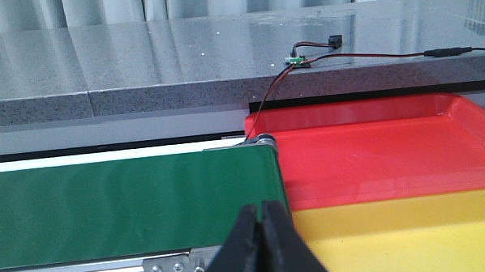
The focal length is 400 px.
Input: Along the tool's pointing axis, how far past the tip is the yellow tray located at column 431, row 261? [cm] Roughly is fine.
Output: 19 centimeters
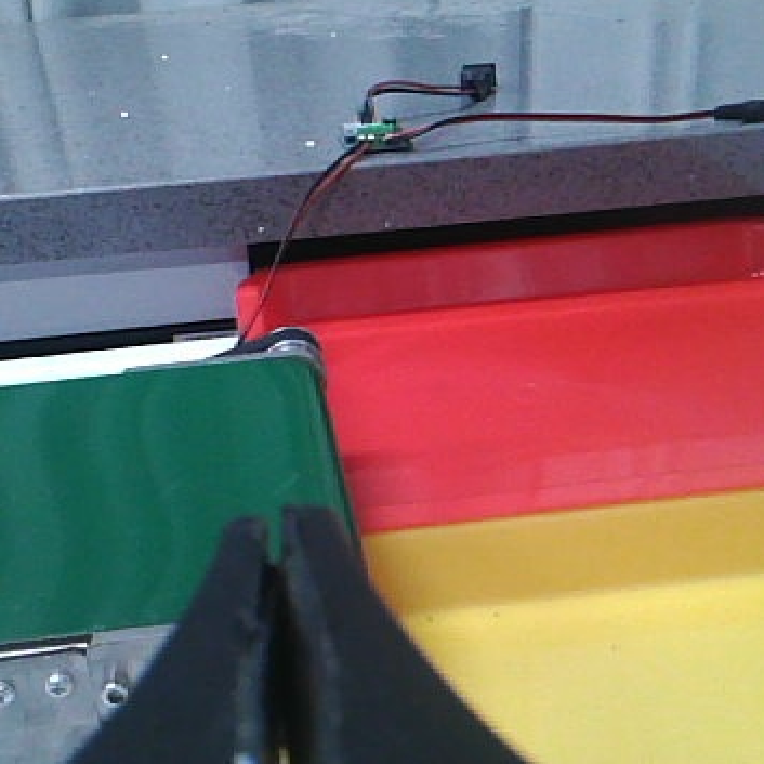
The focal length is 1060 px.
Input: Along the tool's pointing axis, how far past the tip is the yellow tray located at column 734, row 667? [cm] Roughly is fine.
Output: 19 centimeters
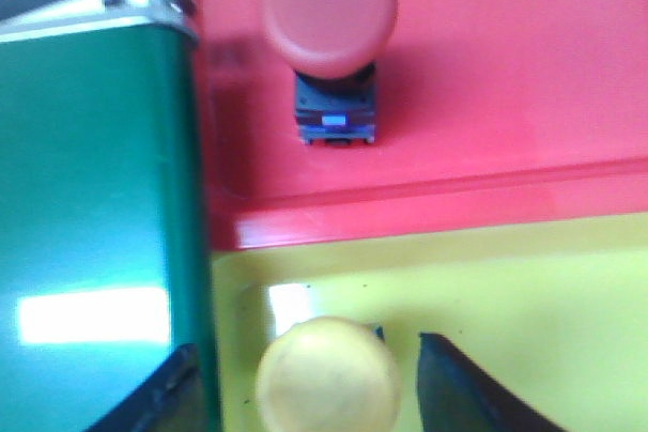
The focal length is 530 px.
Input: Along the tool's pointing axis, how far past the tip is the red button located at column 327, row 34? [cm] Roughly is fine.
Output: 6 centimeters
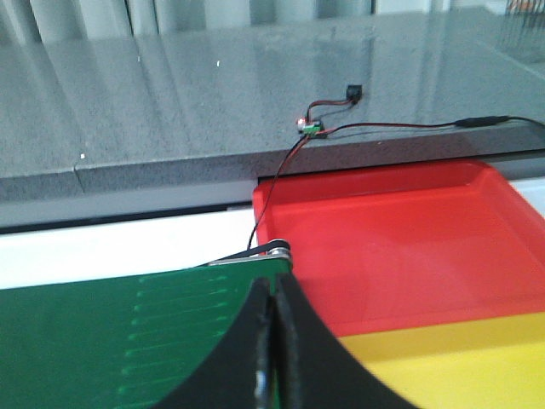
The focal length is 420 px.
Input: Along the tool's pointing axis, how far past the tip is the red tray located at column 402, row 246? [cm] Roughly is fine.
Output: 35 centimeters
